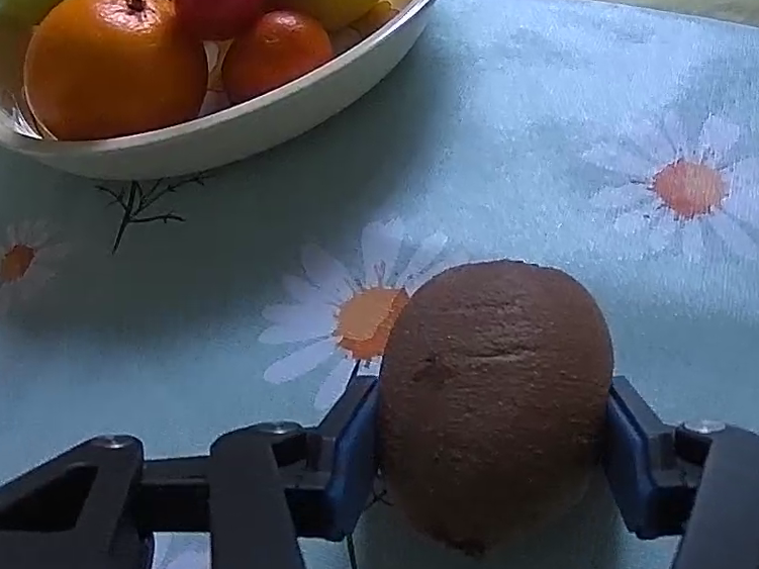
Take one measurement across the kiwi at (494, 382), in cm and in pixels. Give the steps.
Physical size ≈ 5.4 cm
Opposite edges: (468, 554), (514, 261)
Size in the image = sqrt((514 - 468)^2 + (554 - 261)^2) = 297 px
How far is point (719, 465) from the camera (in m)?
0.086
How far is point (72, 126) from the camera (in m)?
0.201
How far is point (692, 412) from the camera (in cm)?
16.6
